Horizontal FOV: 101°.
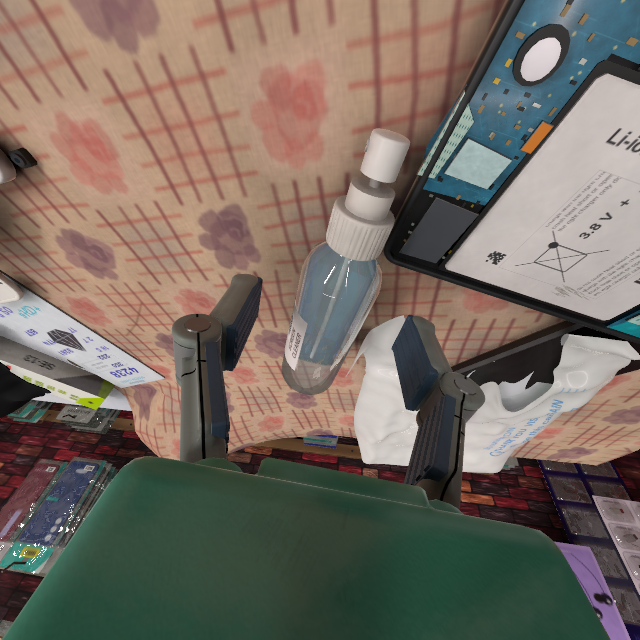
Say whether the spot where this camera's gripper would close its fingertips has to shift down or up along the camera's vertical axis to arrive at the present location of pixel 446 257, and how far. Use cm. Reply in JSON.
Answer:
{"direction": "up", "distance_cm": 3.2}

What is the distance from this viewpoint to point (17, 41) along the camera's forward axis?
0.094 m

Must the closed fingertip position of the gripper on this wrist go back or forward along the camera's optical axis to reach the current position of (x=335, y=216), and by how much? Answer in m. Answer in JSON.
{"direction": "back", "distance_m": 0.024}

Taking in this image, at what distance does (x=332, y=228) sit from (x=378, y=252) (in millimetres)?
21

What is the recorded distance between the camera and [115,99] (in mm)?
104

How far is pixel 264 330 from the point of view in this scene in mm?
199

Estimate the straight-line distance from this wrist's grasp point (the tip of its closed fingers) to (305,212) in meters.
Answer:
0.055

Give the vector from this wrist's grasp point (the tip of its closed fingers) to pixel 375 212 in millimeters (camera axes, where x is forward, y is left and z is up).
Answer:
(-30, -15, 42)

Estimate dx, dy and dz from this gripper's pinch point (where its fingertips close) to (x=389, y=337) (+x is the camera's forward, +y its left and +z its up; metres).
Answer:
(0.055, -0.042, -0.010)

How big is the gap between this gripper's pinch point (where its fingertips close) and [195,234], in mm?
89

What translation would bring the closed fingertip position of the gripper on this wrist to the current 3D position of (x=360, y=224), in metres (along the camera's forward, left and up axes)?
(-0.030, -0.010, 0.037)

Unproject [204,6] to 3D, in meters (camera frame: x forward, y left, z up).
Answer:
(0.083, 0.036, 0.098)

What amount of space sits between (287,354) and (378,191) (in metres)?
0.106

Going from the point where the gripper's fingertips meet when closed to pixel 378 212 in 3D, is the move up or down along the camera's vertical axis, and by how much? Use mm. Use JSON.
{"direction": "up", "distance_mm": 42}

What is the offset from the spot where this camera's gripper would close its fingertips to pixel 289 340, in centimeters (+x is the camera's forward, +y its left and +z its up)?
(3.0, 2.3, -1.0)

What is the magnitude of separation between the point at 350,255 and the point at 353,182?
2.6 centimetres

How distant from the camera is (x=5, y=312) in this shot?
8.57 inches

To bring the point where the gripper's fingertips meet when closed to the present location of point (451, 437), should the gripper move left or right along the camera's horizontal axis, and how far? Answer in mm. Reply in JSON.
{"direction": "right", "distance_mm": 32}

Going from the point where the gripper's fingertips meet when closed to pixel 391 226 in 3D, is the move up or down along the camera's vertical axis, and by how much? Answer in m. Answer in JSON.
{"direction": "up", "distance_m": 0.038}

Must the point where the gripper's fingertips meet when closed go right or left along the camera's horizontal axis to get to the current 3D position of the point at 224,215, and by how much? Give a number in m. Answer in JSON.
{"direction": "left", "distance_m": 0.053}
